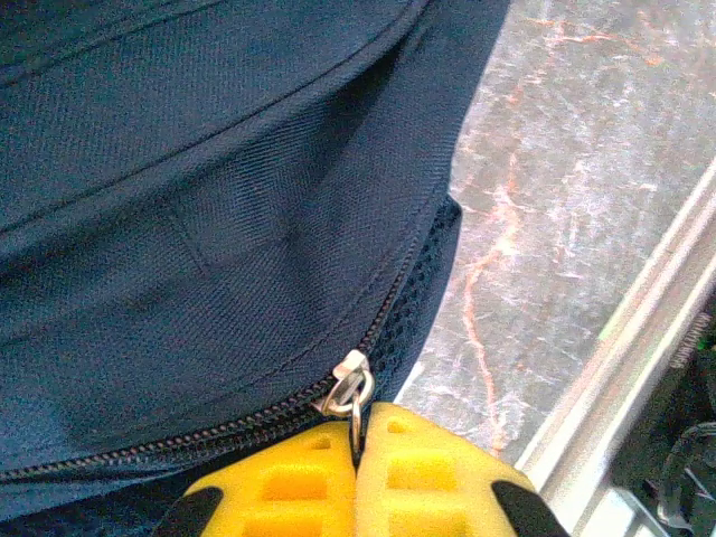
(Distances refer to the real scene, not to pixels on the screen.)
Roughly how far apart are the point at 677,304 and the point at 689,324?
0.015 metres

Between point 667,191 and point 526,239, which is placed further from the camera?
point 667,191

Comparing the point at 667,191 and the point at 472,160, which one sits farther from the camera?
the point at 667,191

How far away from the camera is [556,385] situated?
224 mm

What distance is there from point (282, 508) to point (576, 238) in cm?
22.9

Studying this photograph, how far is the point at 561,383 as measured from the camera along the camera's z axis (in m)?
0.226

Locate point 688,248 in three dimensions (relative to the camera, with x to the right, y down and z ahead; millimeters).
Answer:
(210, -13, 272)

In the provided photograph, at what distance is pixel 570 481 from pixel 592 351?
0.221ft

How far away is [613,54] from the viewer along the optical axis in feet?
0.878

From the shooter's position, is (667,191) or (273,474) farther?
(667,191)

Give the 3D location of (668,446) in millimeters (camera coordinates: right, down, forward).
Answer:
(176, 99, 242)

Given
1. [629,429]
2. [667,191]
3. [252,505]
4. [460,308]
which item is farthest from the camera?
[667,191]

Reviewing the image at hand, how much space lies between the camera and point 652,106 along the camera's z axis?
274 mm

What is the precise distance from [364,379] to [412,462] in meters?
0.018

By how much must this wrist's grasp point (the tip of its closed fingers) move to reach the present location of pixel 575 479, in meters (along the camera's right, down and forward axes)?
(0.113, 0.073, 0.129)

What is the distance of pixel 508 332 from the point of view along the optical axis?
0.218 m

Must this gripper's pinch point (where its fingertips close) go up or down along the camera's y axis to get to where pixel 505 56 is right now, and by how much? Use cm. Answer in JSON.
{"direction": "up", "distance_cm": 15.1}

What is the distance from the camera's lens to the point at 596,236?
0.245 metres

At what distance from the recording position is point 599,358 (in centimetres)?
23.6

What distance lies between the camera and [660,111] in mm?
276

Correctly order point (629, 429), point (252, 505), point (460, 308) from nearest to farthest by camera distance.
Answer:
point (252, 505) → point (460, 308) → point (629, 429)

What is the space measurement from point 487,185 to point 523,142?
0.036 meters

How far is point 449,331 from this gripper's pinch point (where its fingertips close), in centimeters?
12.2

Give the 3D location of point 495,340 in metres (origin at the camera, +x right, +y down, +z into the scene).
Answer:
(0.070, 0.035, 0.215)

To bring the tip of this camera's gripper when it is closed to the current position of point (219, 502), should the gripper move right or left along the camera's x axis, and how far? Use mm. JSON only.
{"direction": "left", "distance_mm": 19}

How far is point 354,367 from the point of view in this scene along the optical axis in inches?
3.23

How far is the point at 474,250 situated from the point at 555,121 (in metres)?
0.095
